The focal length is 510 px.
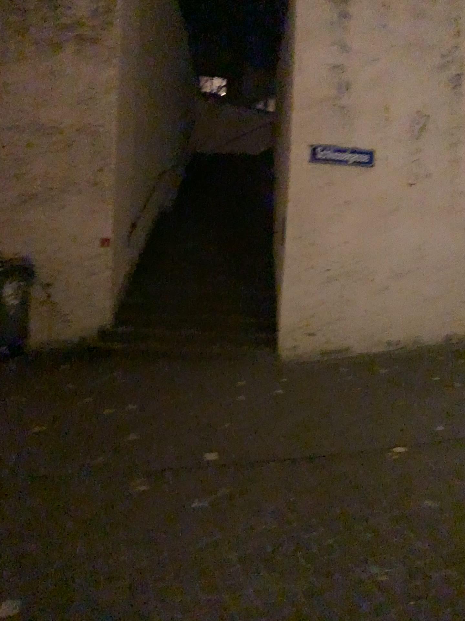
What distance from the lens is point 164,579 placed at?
7.60ft

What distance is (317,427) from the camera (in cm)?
442

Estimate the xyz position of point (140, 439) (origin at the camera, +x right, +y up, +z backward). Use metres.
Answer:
(-0.73, -1.08, -4.10)

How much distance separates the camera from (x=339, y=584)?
2287 mm

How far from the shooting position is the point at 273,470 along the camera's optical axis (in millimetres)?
3541

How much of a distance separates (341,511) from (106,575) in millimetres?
1345

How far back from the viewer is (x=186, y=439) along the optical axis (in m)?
4.12

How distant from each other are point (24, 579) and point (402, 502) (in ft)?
6.88

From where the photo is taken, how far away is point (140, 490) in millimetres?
3219

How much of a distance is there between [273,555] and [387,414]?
2497 millimetres

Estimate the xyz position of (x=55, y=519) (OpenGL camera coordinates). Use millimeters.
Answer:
(-972, -1188, -2842)

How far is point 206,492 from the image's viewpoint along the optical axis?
320 cm

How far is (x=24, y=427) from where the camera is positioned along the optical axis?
4.33 metres

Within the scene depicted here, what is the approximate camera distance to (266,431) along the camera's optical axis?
4.29m

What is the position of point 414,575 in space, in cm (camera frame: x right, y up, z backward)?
(84, -125, -238)
